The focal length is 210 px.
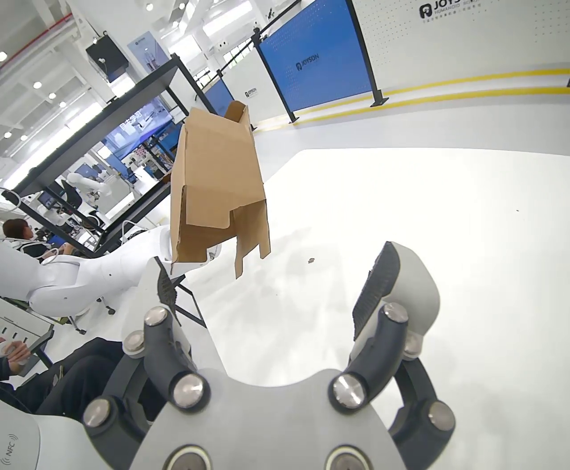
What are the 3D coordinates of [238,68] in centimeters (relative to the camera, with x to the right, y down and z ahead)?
(-60.3, -241.0, 307.6)

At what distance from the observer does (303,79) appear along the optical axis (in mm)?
2411

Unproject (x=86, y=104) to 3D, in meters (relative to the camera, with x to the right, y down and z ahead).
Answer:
(-3.712, -2.465, 3.900)

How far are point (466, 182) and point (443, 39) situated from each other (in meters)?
1.861

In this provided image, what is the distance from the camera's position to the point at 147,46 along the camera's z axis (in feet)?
10.480

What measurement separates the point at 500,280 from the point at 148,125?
4103 millimetres

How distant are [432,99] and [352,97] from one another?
2.835ft

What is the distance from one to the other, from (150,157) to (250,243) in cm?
410.1

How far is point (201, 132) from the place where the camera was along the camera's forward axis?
21.4 centimetres

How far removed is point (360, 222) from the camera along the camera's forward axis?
0.417m

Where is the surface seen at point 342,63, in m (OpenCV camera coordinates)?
(0.609, -1.614, 1.979)

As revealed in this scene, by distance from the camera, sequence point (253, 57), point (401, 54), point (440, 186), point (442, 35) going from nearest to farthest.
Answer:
point (440, 186)
point (442, 35)
point (401, 54)
point (253, 57)

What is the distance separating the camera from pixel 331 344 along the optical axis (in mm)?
294

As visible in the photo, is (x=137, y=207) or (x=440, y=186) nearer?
(x=440, y=186)

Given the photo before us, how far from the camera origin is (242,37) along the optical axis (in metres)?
3.884

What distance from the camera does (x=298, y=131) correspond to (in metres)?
2.732

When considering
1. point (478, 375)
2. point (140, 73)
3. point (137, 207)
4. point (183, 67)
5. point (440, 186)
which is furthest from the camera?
point (140, 73)

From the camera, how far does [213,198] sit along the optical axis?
0.630 feet

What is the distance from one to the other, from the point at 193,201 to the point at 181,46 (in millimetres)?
5304

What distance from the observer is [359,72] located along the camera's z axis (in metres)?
1.951

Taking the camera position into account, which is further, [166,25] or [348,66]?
[166,25]

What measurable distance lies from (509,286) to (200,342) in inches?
49.89

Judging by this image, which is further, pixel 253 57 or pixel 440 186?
pixel 253 57
